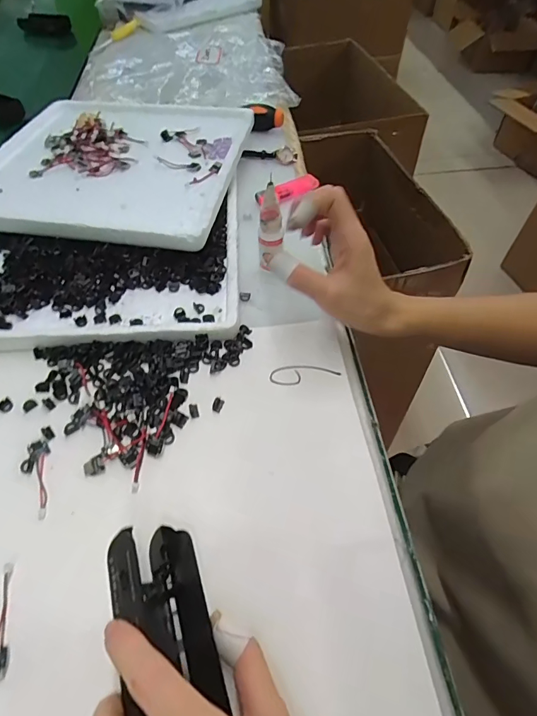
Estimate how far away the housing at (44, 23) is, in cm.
94.0
